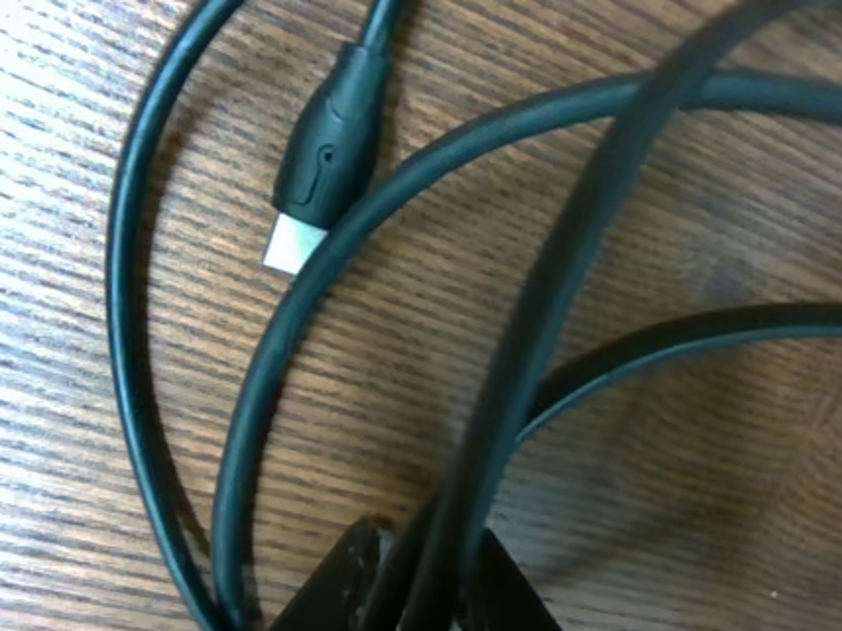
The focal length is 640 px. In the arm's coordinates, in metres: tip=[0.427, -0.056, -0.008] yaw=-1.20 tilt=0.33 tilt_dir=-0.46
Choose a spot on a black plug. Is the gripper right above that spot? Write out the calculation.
Black plug: at (333, 146)
Where the gripper would land: (415, 542)
Offset right in the picture ~ -0.011 m
Offset up in the picture ~ 0.059 m
Picture right, in the arm's axes = (cos(yaw), sin(yaw)) = (cos(-1.20), sin(-1.20)) = (0.362, -0.932)
Picture up, in the arm's axes = (-sin(yaw), cos(yaw)) = (0.932, 0.362)
Move = offset right * picture right + offset up * picture up = -0.011 * (0.362, -0.932) + 0.059 * (0.932, 0.362) = (0.051, 0.032) m
New position = tip + move = (0.427, -0.056) + (0.051, 0.032) = (0.478, -0.024) m
Length of the move = sqrt(0.051**2 + 0.032**2) = 0.060 m
Lined up (within 0.02 m)? 0.060 >= 0.02, so no
